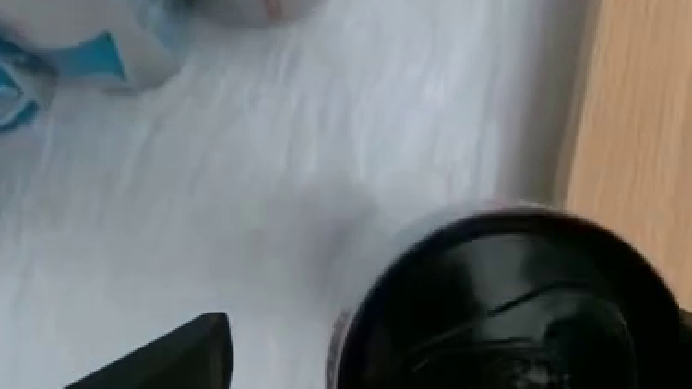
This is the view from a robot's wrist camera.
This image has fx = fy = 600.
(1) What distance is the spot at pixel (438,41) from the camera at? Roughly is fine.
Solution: ~25 centimeters.
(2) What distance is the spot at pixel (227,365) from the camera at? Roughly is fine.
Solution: ~11 centimeters.
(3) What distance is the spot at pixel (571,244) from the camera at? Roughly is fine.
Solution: ~9 centimeters.
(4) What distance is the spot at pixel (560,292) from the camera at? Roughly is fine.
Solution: ~9 centimeters.
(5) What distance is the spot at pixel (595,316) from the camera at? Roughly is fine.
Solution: ~9 centimeters.
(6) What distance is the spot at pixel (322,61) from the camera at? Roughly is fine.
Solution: ~25 centimeters.
